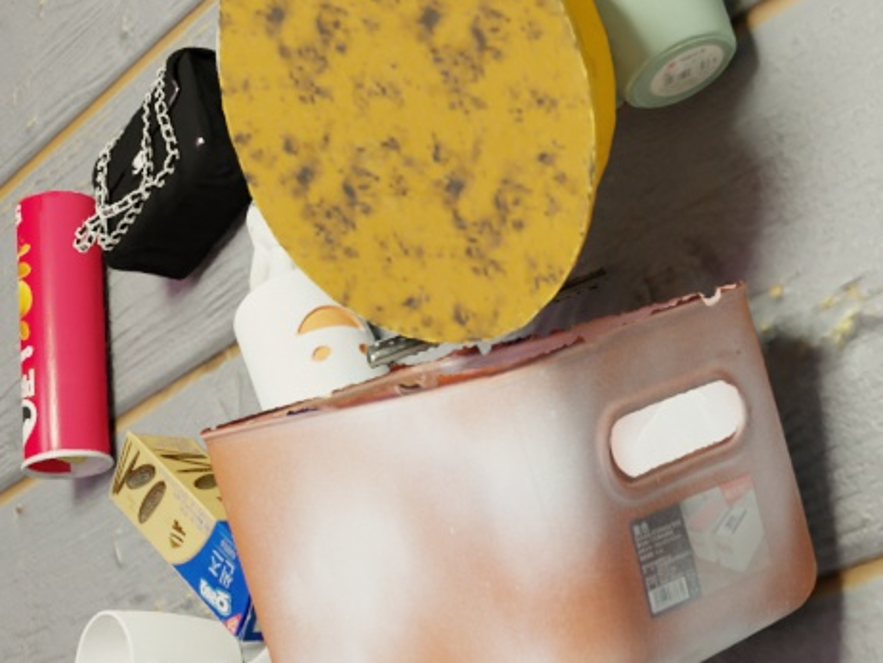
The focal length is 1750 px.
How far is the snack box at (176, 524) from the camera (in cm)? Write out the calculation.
Opposite edges: (114, 471), (260, 637)
True size parallel to the image plane ≈ 14.9 cm
Size in the image = √((260 − 114)² + (637 − 471)²) = 221 px
Depth = focal length × true size ÷ size in the image = 1750 × 14.9 ÷ 221 = 118.0 cm
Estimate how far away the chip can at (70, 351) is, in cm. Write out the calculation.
Opposite edges: (59, 190), (68, 477)
True size parallel to the image plane ≈ 22.8 cm
Size in the image = √((68 − 59)² + (477 − 190)²) = 287 px
Depth = focal length × true size ÷ size in the image = 1750 × 22.8 ÷ 287 = 139.0 cm
